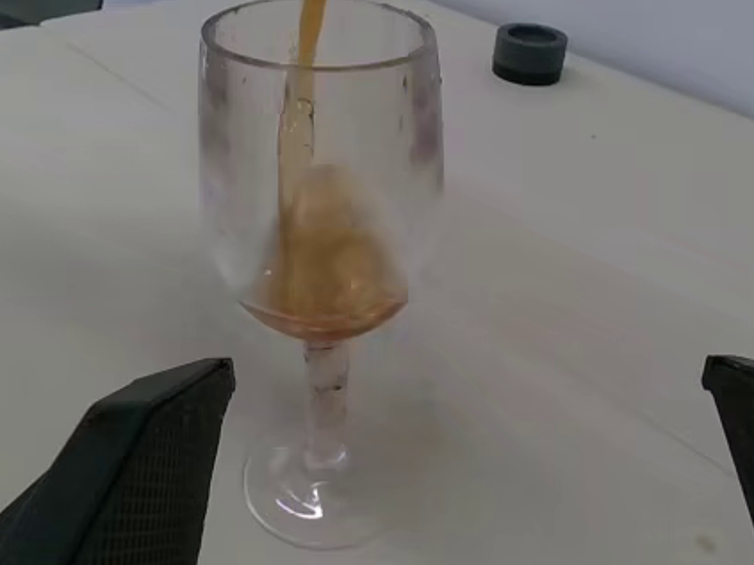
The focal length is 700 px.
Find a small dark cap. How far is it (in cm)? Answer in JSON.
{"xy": [532, 50], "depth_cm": 62.0}
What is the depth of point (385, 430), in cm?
30.7
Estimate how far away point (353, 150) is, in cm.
17.6
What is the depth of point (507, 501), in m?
0.283
